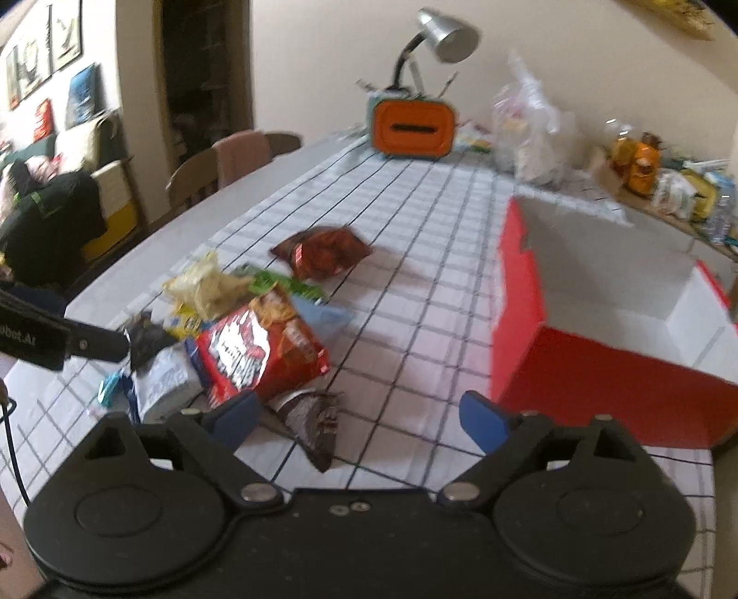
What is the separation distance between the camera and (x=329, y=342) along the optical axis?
0.292 meters

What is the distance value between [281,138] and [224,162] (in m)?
0.189

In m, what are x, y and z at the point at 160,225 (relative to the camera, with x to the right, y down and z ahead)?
(-1.352, -0.596, 1.966)

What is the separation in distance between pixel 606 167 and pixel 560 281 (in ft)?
2.132

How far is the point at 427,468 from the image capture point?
8.70 inches

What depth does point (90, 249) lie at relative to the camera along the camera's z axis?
1.371m

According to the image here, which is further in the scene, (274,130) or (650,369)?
(274,130)

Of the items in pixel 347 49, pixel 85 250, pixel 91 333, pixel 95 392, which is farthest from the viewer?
pixel 85 250

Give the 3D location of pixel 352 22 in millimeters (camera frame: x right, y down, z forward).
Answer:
(-35, -983, 846)

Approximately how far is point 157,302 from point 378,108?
570 millimetres

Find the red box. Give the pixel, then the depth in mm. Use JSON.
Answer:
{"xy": [521, 295], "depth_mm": 232}

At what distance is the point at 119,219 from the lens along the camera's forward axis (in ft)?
5.036

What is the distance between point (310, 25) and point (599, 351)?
51.64 inches

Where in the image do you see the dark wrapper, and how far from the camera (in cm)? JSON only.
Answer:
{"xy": [314, 417], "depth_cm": 21.2}

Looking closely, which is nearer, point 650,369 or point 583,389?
point 650,369

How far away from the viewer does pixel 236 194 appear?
563mm

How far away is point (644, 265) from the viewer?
310mm

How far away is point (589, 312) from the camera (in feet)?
1.141

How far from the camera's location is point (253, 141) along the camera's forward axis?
78.8 cm
